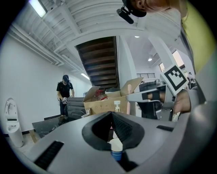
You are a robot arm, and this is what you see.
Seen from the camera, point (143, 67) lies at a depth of 652 cm.
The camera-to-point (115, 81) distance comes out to 254 cm.
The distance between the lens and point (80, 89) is 356 cm.
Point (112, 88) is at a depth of 159 cm.
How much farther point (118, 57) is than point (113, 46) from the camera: 47 cm.
